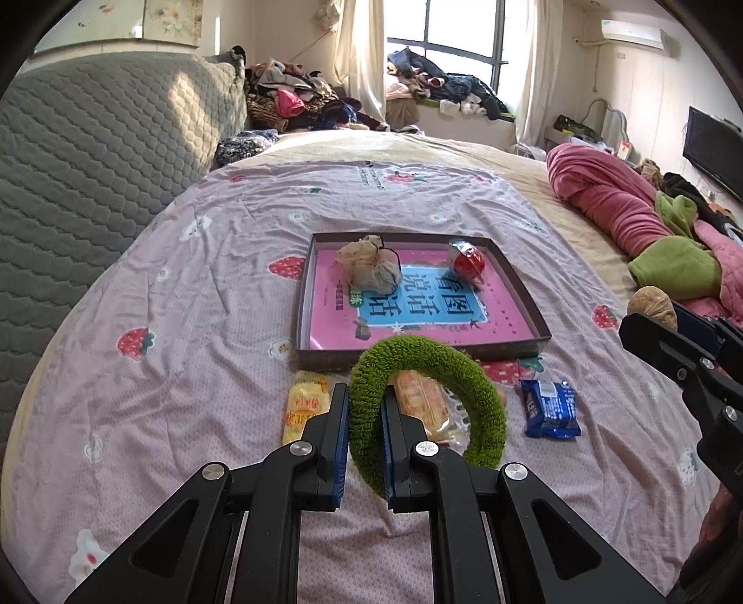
1. Given a 0.06 meters finger opening, is the pouch narrow enough? Answer yes or no.
no
2. Right or left: which way would the tray at 519,298 need to move to be horizontally centred in the frame?
left
3. From the camera's view, compared with the tray at 519,298, is the pouch right or left?
left
